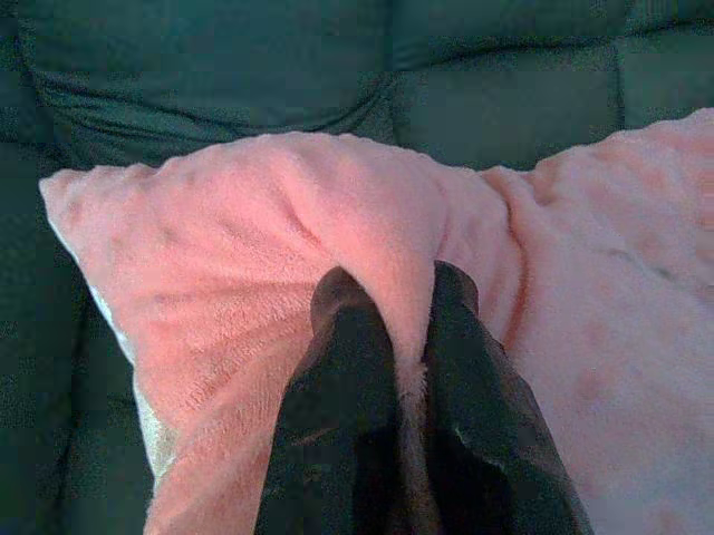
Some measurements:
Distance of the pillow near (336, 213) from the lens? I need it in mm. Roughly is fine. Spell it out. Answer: Ninety-nine millimetres.
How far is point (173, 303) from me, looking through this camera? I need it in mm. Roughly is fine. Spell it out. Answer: One hundred twenty-five millimetres.
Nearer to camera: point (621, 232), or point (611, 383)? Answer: Point (611, 383).
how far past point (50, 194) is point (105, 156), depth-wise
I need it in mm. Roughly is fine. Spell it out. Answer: Four hundred eleven millimetres.
